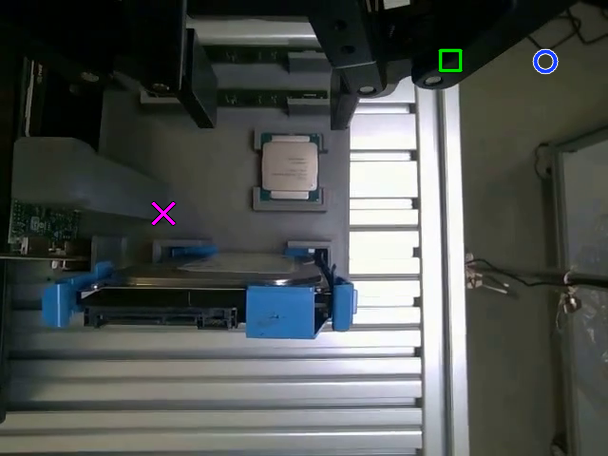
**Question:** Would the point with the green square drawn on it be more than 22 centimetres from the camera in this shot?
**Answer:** no

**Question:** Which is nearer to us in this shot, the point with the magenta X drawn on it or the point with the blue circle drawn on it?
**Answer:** the point with the magenta X drawn on it

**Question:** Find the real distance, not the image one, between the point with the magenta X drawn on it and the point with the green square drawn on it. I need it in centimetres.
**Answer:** about 24.4 centimetres

